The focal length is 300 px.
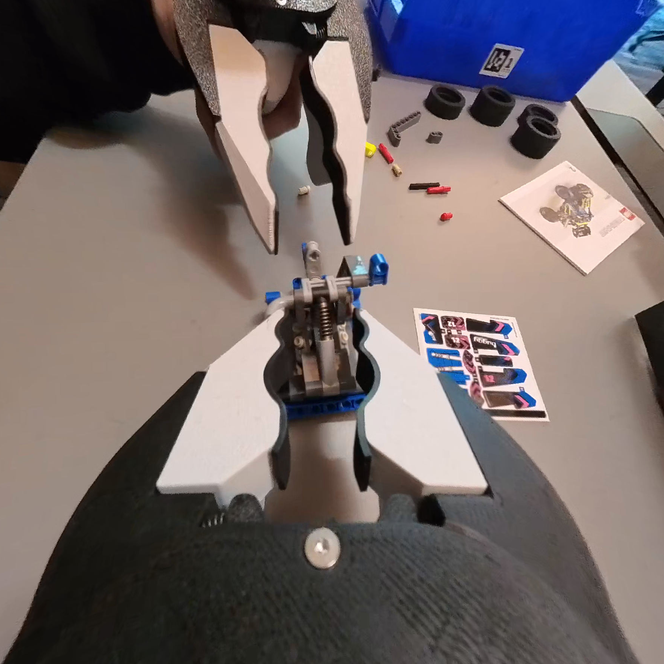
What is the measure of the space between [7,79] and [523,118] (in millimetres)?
493

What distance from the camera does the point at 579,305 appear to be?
0.857 feet

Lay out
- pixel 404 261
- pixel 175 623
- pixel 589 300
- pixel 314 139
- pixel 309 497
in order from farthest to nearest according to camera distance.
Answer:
pixel 589 300 > pixel 404 261 > pixel 314 139 > pixel 309 497 > pixel 175 623

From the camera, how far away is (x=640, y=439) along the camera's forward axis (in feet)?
0.699

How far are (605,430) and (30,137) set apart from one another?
1.580 ft

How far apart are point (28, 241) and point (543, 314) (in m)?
0.366

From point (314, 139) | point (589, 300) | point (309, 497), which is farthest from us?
point (589, 300)

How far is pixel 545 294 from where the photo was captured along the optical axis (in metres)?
0.258

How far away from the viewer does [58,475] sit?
13.3 centimetres

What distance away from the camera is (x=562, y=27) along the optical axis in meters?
0.354

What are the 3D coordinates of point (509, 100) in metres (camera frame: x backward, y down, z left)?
(-0.363, -0.266, -0.204)

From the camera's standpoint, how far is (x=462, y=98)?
1.159 feet

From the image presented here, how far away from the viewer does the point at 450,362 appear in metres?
0.209

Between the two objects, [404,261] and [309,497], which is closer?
[309,497]

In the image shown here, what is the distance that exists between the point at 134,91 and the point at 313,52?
147 mm

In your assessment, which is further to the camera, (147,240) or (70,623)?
(147,240)

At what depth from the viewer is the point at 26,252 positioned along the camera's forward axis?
17.8 centimetres

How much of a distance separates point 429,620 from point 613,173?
1.697 ft

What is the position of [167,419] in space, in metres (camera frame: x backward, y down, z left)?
(-0.075, 0.022, 0.042)

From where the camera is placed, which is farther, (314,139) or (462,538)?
(314,139)

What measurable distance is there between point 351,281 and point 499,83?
44.0cm

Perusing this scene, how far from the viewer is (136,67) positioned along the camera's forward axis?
0.682 ft

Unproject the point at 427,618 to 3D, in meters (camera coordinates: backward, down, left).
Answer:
(-0.042, 0.040, -0.013)
